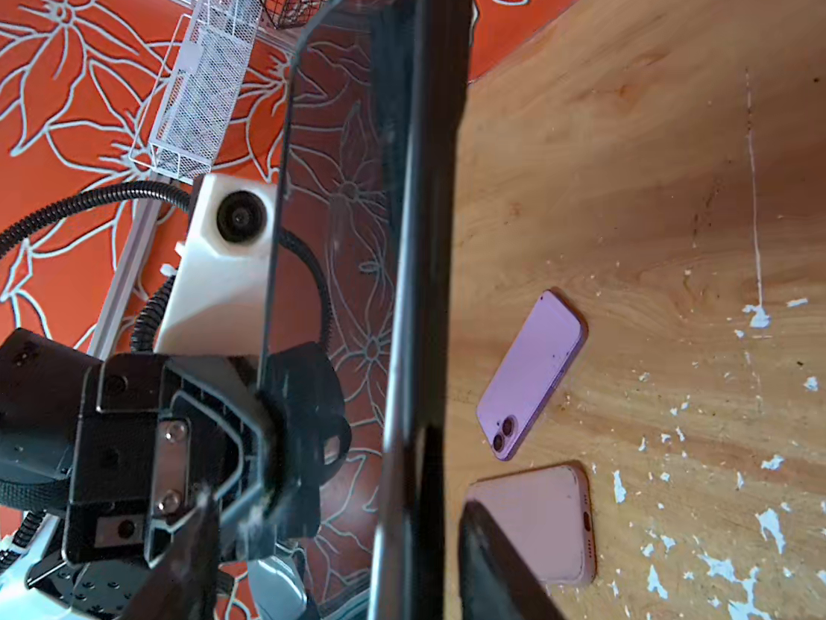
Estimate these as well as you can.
Give the straight-line distance between the purple phone @ column 534, row 374 and the tool tip. [centimetres] Roughly is fine.
41 centimeters.
Should the jaws be shifted right to match up with the pink phone case @ column 538, row 525? Reply YES or NO.
YES.
how far till the fingertips are even with the pink phone case @ column 538, row 525
[centimetres] Roughly is fine.
20 centimeters.
